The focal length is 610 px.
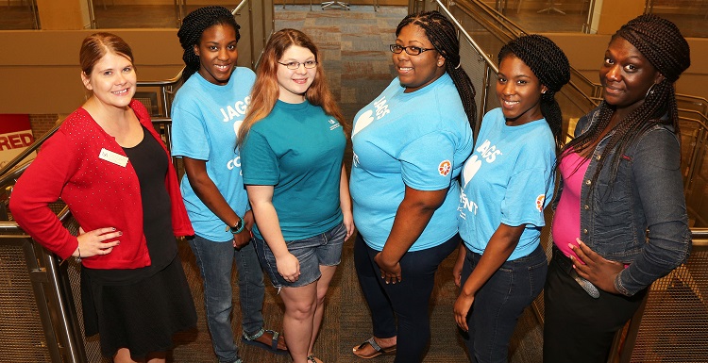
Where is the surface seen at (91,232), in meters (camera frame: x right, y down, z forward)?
(-0.85, 0.16, 1.97)

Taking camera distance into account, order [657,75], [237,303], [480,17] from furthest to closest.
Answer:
1. [480,17]
2. [237,303]
3. [657,75]

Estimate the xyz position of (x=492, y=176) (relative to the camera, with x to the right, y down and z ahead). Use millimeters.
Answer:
(448, -15, 1971)

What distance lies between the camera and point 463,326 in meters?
2.21

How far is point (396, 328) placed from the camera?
2.97 metres

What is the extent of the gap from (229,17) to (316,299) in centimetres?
121

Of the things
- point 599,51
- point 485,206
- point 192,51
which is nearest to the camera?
point 485,206

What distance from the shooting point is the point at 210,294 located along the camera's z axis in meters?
2.57

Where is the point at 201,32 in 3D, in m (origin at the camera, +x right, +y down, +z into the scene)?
(-0.60, -0.58, 2.38)

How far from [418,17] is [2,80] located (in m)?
7.76

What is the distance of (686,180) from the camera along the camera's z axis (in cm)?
492

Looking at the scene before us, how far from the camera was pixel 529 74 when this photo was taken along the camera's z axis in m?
1.93

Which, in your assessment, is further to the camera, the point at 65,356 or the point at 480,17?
the point at 480,17

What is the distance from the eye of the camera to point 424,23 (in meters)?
2.11

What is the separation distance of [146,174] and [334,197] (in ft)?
2.32

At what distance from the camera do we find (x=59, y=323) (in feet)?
7.14

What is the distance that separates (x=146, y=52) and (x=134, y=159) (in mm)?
6273

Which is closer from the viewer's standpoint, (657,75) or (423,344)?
(657,75)

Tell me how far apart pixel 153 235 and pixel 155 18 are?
21.0 ft

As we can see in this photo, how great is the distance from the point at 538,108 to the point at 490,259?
52 centimetres

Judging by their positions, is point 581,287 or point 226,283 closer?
point 581,287

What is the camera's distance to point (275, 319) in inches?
126

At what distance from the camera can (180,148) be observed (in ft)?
7.38
